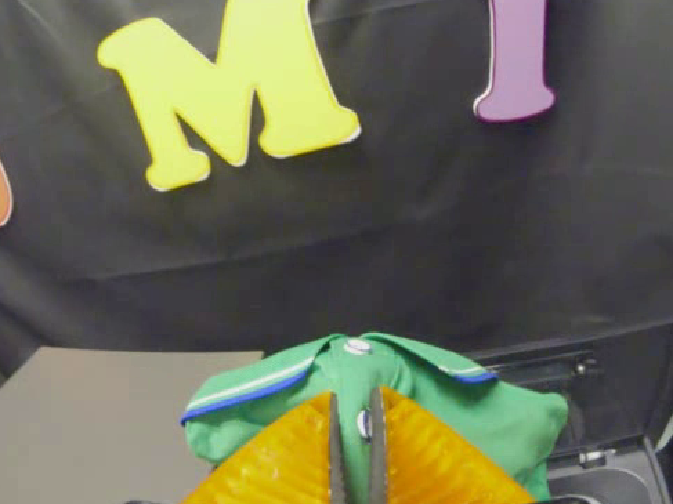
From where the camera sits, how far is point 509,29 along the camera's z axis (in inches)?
21.07

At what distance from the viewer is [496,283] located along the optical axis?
82.1cm

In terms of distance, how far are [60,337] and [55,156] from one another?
507mm

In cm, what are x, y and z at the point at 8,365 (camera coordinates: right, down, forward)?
(-91.1, 38.2, 94.1)

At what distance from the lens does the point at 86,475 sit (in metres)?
0.30

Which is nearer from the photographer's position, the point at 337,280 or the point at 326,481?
the point at 326,481

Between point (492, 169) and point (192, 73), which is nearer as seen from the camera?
point (192, 73)

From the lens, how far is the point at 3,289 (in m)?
0.83

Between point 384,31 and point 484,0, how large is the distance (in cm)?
15.9

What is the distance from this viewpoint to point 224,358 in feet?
1.49

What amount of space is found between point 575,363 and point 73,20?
0.86 m

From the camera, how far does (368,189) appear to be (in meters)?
0.69

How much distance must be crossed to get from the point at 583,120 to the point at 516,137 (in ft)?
0.43

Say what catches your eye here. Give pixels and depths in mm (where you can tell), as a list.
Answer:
- blue-and-white striped collar (272, 379)
- bench (72, 434): 354 mm
- dark open-topped washing machine (623, 489): 362 mm

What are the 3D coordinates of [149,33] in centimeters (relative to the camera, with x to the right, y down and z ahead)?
(-28.2, -36.0, 53.7)

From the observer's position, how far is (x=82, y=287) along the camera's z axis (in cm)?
81.1

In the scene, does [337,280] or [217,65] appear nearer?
[217,65]

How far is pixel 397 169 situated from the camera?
2.219 ft
